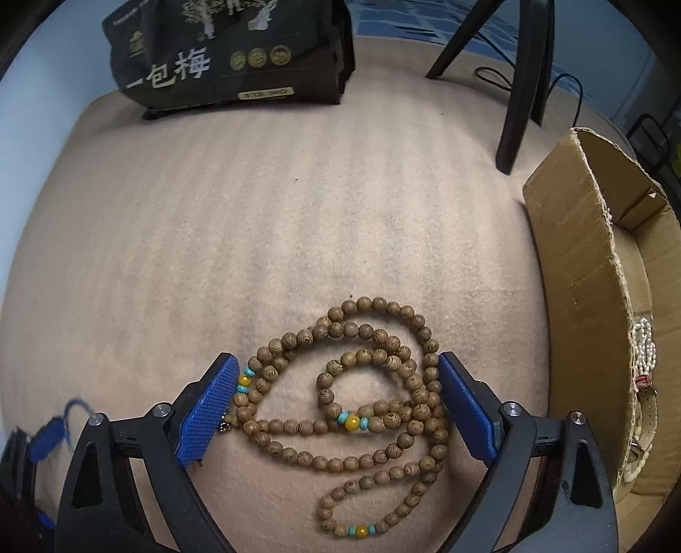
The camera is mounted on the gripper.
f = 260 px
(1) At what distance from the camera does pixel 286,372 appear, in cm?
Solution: About 10 cm.
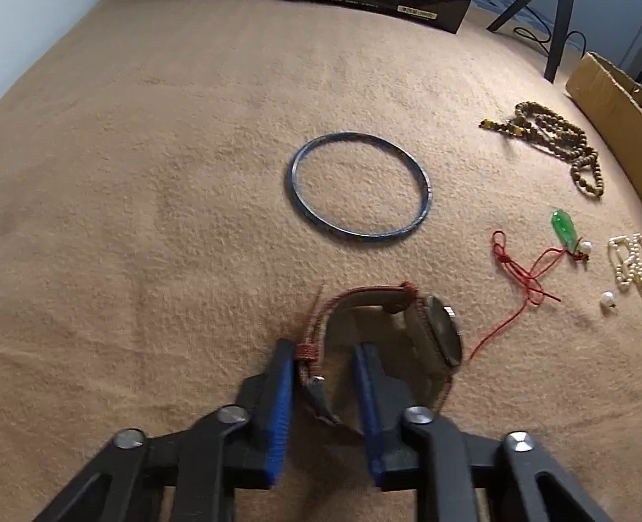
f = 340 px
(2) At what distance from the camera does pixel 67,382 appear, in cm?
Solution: About 10 cm.
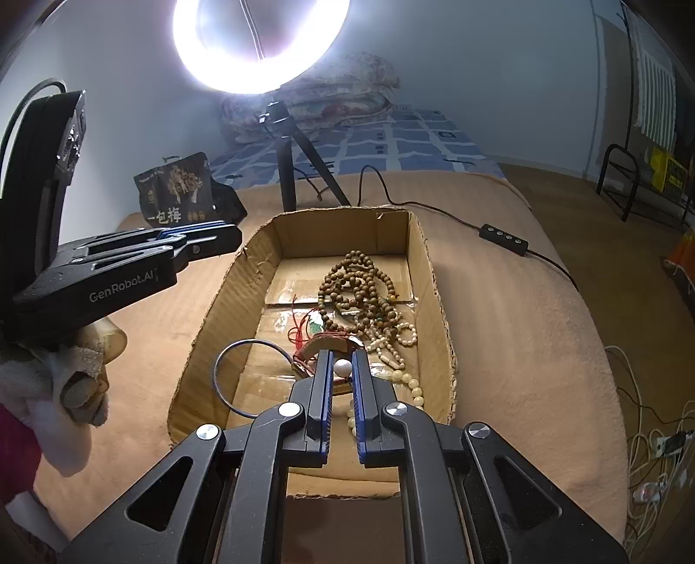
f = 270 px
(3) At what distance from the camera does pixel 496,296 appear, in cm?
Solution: About 25 cm.
